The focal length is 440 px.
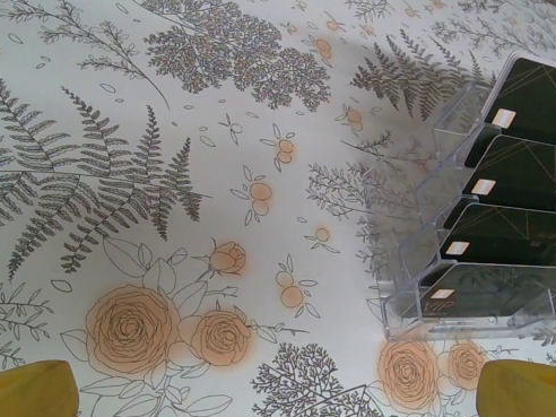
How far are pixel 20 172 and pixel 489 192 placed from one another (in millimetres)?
227

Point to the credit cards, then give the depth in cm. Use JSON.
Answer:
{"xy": [554, 159], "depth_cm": 21.4}

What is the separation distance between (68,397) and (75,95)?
183mm

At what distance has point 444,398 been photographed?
239 millimetres

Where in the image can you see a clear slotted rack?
(417, 309)

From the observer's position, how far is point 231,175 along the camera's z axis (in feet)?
0.81

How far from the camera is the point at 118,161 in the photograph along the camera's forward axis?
226mm

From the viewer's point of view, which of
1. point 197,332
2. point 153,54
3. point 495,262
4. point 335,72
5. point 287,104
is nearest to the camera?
point 197,332

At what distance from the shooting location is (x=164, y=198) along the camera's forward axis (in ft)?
0.74

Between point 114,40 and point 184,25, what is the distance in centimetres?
4.6

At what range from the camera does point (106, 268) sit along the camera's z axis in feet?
0.67

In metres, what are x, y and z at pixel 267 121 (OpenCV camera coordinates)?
(-0.006, -0.053, 0.271)

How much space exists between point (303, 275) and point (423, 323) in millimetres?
75

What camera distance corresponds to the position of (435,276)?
22.0 centimetres

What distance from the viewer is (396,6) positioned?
0.37 meters

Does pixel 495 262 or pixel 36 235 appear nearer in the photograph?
pixel 36 235

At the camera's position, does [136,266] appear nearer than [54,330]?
No

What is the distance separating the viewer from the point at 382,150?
296 mm

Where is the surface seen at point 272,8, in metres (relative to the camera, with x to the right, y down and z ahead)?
(-0.004, -0.141, 0.313)
